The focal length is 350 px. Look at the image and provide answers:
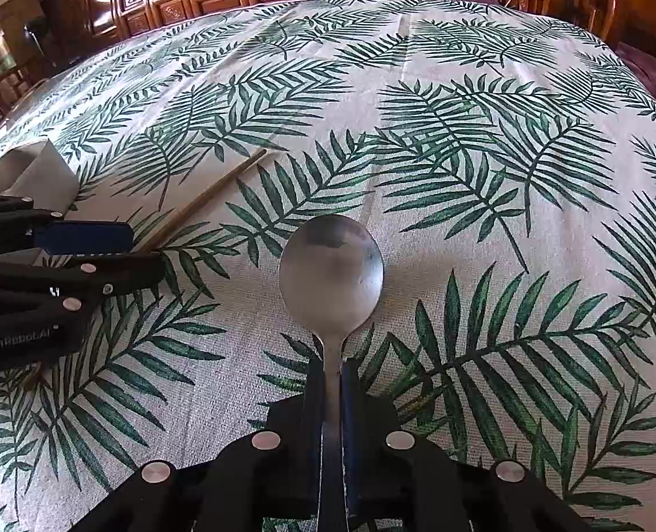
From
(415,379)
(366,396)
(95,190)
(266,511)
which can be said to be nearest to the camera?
(266,511)

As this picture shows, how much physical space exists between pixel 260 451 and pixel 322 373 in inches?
1.67

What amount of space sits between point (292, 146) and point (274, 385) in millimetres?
150

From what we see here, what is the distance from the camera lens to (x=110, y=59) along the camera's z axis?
546mm

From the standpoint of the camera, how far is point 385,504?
64mm

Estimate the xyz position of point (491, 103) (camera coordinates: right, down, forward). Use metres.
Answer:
(0.121, -0.124, 0.224)

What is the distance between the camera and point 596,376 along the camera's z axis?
4.32 inches

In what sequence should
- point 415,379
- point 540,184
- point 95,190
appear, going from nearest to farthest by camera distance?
point 415,379 < point 540,184 < point 95,190

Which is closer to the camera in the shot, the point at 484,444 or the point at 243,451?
the point at 243,451

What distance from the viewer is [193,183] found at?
21.1cm

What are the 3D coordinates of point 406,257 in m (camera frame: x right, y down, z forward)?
(0.035, -0.004, 0.156)

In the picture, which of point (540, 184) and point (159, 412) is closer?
point (159, 412)

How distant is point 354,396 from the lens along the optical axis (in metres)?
0.099

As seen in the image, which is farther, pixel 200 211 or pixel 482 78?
pixel 482 78

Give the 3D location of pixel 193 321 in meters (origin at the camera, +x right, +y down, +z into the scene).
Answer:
(-0.062, 0.025, 0.152)

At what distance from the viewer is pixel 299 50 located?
326mm

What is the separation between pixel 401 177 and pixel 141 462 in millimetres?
190

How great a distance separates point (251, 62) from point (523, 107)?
269 millimetres

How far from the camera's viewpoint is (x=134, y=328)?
15.4 cm

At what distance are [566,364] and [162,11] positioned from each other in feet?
5.654

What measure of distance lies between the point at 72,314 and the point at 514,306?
0.556 ft

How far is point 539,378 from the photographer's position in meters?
0.115

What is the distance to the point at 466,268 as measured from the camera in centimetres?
14.9
